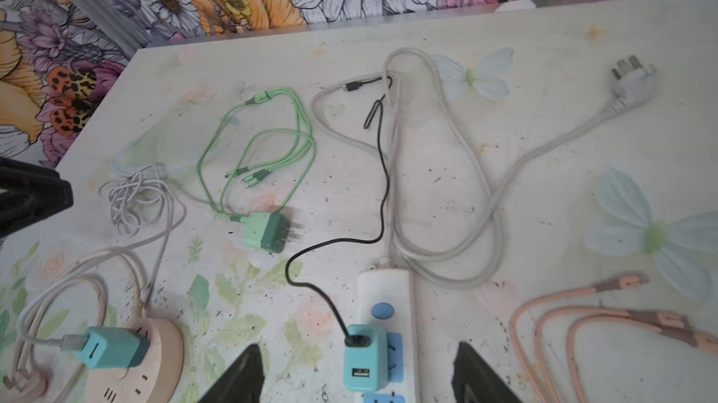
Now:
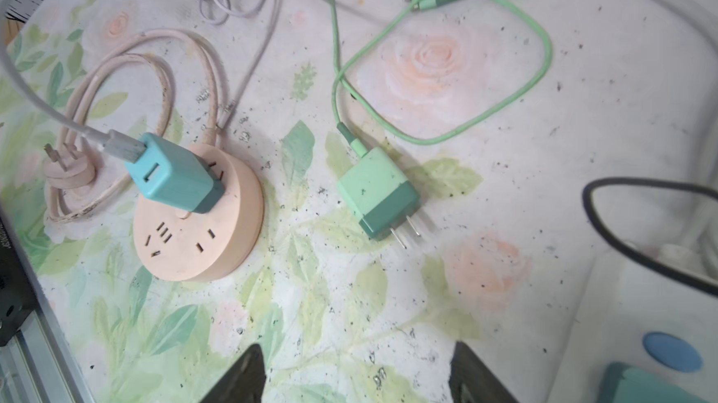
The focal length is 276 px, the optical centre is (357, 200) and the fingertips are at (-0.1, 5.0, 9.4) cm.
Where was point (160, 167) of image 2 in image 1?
[100, 344]
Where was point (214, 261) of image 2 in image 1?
[150, 395]
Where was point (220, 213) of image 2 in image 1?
[148, 360]
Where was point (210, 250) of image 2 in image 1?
[146, 389]
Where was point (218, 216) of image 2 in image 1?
[147, 362]
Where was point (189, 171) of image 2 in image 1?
[121, 340]
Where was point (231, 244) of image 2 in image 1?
[160, 376]
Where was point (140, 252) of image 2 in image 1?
out of view
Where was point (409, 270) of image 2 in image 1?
[278, 336]
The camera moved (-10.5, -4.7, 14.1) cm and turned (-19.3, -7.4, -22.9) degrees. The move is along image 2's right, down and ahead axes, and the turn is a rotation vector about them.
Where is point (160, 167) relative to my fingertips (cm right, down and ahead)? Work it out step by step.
Match in image 1: (100, 344)
Lens distortion: small, but non-square pixels can throw off triangulation
Estimated depth: about 16.5 cm
Right of the camera = (x - centre x) * depth / focal length = (160 - 357) * 16.5 / 276 = -11.8 cm
Down from the camera = (y - centre y) * depth / focal length = (167 - 200) * 16.5 / 276 = -2.0 cm
From the fingertips = (right, down, depth) - fingertips = (-11.8, -2.0, 16.5) - (-0.1, 5.0, 9.4) = (-11.7, -7.0, 7.1) cm
Between the fingers? no
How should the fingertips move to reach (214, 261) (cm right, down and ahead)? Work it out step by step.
Match in image 1: (150, 395)
Lens distortion: small, but non-square pixels can throw off triangulation
Estimated depth: about 19.5 cm
Right of the camera: about -10.1 cm
Down from the camera: about 4.0 cm
From the fingertips = (right, down, depth) - fingertips = (-10.1, 4.0, 19.5) - (-0.1, 5.0, 9.4) = (-10.0, -1.0, 10.1) cm
Between the fingers? no
